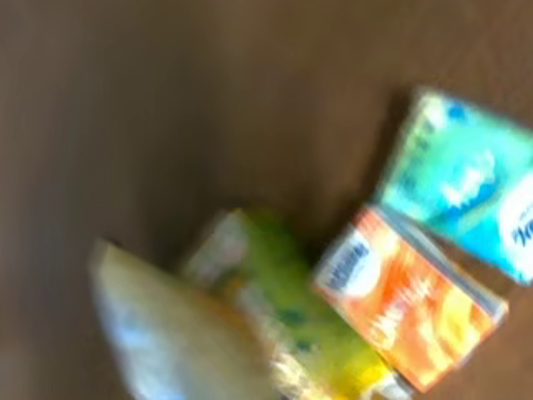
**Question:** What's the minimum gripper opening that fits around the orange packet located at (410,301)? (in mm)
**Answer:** Around 54 mm, I'd say.

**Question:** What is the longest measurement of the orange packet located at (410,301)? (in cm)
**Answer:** Maybe 7.6 cm.

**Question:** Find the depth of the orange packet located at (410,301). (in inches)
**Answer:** 9.3 in or so.

